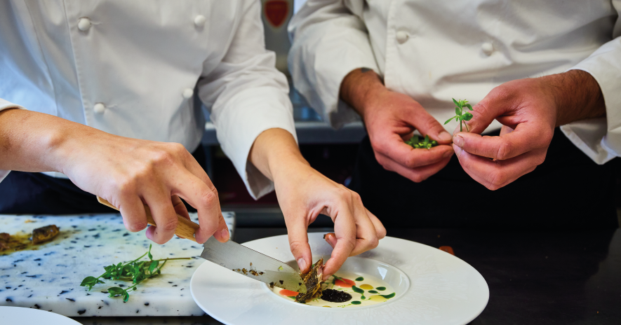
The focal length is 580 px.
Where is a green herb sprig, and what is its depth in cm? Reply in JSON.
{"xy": [129, 273], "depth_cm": 57.0}
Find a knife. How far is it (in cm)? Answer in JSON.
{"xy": [237, 256], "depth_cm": 53.7}
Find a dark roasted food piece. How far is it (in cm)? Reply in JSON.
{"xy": [312, 283], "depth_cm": 55.2}
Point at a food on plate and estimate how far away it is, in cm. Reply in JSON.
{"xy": [344, 291], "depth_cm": 57.4}
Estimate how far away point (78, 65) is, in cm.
67.3
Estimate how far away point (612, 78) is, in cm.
65.5
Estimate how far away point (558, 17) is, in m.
0.718
